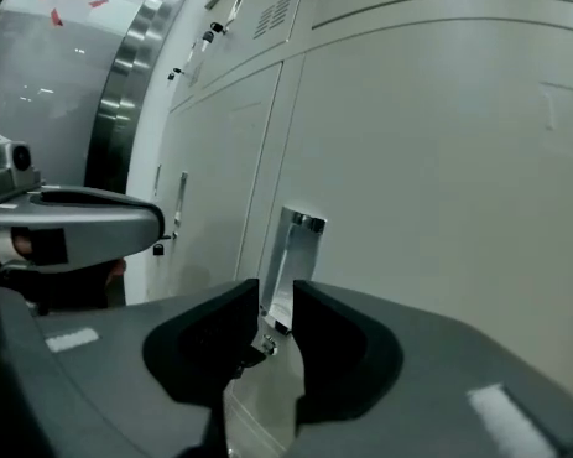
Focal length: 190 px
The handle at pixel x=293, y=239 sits 6.2 in from the camera.
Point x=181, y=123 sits 15.7 in from the camera.
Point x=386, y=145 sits 4.0 in from the camera.
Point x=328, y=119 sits 5.1 in from the camera.
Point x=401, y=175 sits 3.9 in from the camera.
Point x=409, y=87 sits 3.4 in from the camera.
